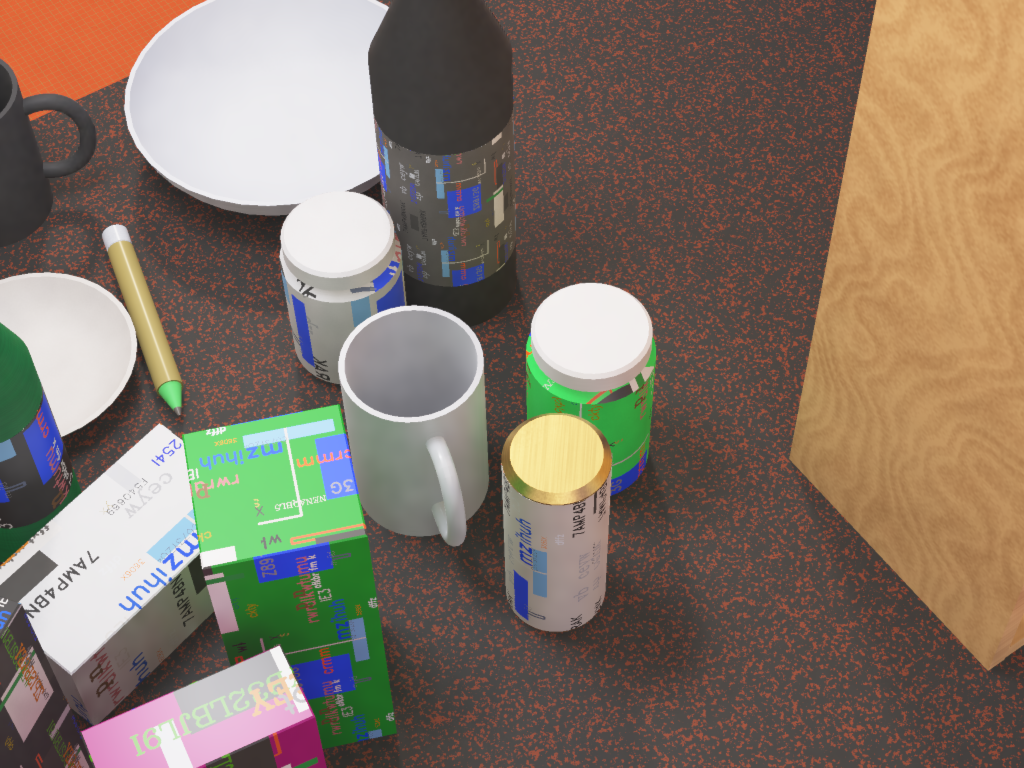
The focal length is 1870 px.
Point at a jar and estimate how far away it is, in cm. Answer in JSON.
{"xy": [596, 369], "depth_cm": 94.4}
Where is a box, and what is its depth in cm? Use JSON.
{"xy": [115, 577], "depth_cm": 94.3}
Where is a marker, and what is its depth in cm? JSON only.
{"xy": [144, 316], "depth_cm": 109.7}
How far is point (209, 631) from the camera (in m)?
0.99
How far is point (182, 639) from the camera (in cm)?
98.6
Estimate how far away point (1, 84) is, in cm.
112.5
